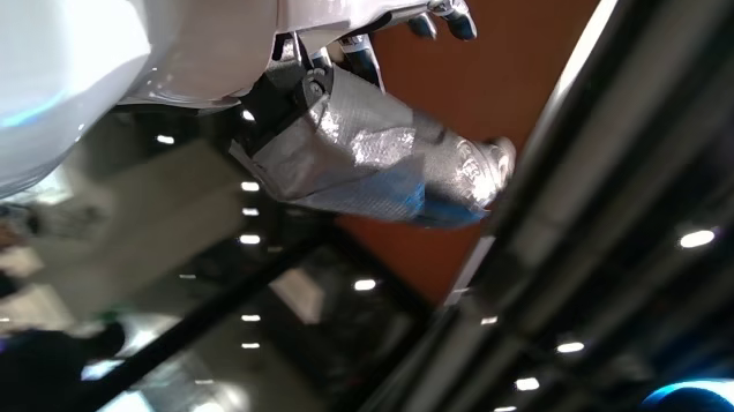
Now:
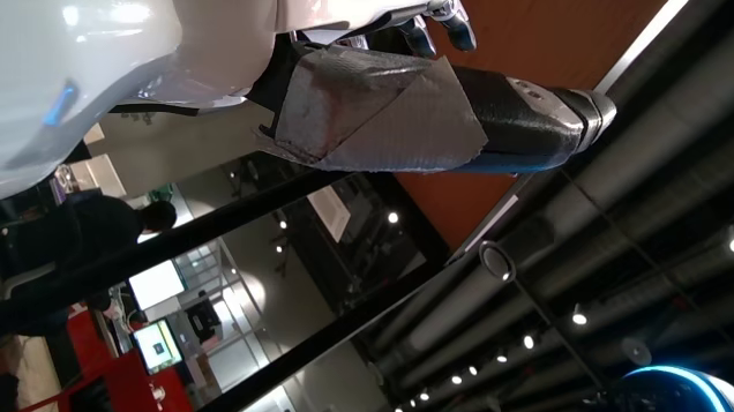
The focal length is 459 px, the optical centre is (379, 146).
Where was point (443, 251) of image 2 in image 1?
[425, 308]
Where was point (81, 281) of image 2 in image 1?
out of view
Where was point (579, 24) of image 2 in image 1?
[509, 61]
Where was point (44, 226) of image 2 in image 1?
out of view
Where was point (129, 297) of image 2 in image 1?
out of view
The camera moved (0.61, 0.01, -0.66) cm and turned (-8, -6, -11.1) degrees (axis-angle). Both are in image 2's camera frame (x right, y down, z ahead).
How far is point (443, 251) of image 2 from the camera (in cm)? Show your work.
Match in image 1: (425, 308)
Lens distortion: small
Without the rotation = (425, 308) rotated by (8, 6, 11.1) degrees = (446, 251)
Parallax in x = 446 − 443 = 3 px, too small to triangulate
Estimated depth ≈ 86.7 cm
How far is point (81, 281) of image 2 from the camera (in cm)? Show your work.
Match in image 1: out of view, so can't triangulate
Estimated depth ≈ 70.8 cm
